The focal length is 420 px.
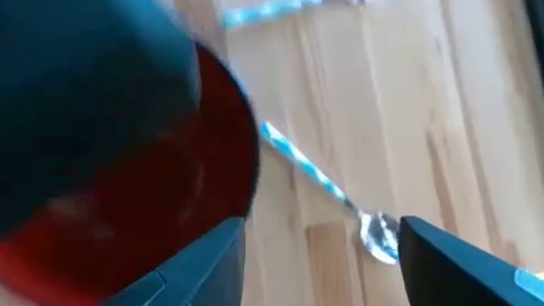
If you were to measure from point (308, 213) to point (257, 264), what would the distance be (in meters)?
0.06

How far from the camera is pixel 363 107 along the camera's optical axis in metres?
0.41

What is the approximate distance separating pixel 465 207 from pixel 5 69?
16.06 inches

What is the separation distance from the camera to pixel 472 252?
0.08 m

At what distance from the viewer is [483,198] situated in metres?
0.41

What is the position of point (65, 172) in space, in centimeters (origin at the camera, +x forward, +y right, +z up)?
(8.7, -4.2, -0.4)

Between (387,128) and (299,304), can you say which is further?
(387,128)

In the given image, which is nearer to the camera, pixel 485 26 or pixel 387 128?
pixel 387 128

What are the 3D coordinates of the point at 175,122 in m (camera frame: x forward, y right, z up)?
(0.100, -0.023, 0.007)

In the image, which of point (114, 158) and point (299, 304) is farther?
point (299, 304)

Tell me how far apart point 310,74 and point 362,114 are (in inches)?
2.48

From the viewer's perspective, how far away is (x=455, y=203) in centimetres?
40.1

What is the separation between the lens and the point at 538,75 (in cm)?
43.2

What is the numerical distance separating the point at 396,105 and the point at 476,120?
86 millimetres

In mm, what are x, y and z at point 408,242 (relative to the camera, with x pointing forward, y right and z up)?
(97, 32, -21)

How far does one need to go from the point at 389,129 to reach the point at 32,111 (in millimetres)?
366

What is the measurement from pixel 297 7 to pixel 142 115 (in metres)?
0.35

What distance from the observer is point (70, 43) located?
0.254 ft

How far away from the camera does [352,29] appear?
0.42 meters

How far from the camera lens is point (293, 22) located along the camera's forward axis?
1.351 ft

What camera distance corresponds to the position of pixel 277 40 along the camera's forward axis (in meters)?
0.41

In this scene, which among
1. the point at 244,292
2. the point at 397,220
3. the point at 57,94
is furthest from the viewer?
the point at 397,220

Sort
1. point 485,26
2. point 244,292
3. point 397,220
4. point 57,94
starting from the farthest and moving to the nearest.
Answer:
point 485,26, point 397,220, point 244,292, point 57,94
